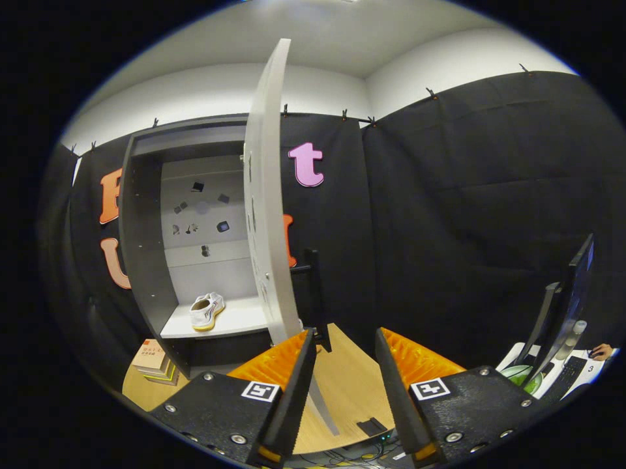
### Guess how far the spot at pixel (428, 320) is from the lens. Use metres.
0.933

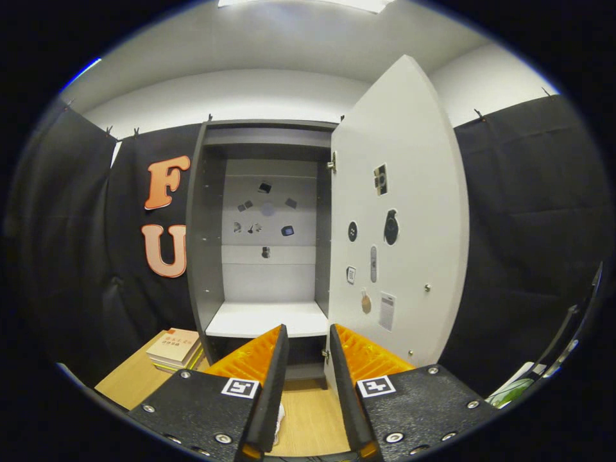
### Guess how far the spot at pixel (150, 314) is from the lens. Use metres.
0.591

